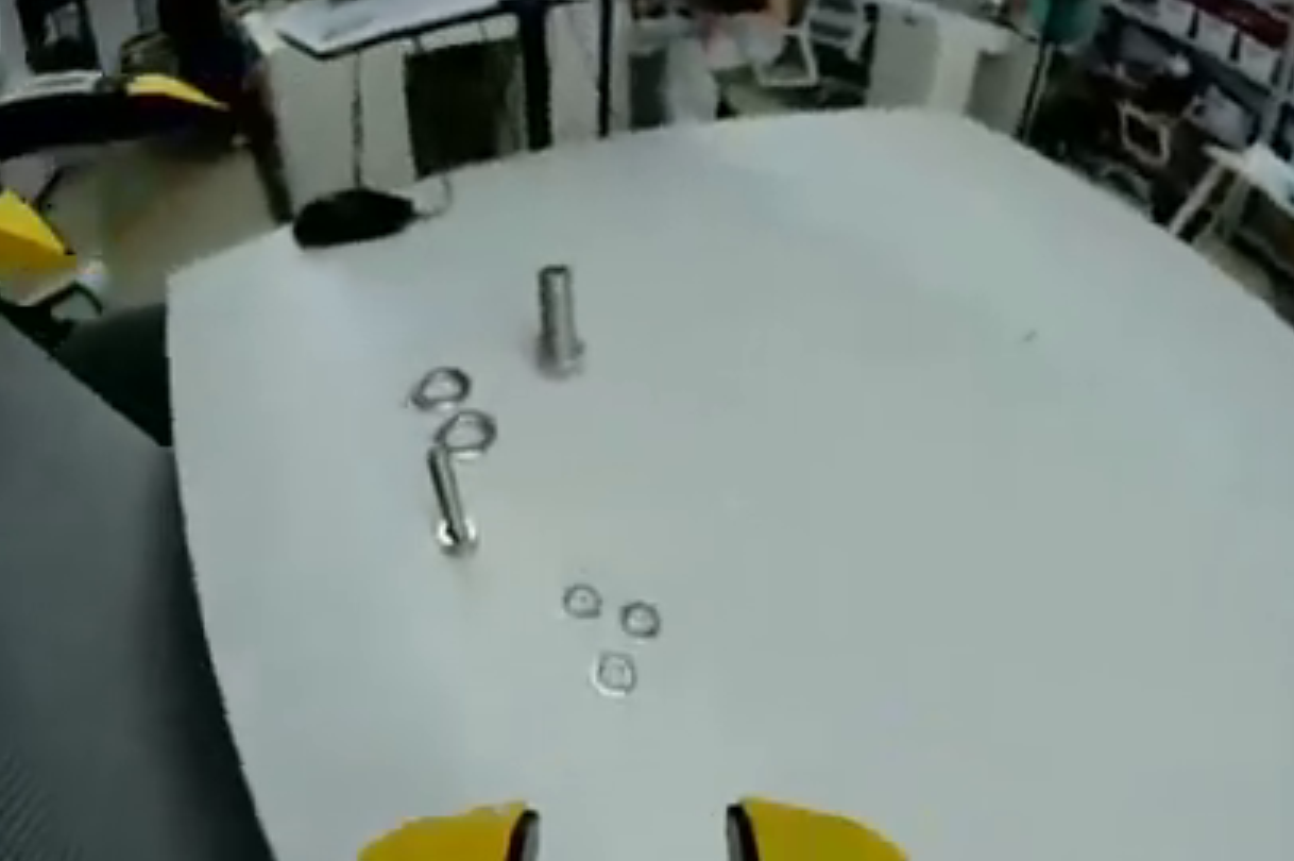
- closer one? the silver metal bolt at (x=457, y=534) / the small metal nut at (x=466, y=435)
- The silver metal bolt.
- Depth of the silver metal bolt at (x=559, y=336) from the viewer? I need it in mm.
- Approx. 378mm.
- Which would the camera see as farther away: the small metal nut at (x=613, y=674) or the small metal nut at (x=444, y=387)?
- The small metal nut at (x=444, y=387).
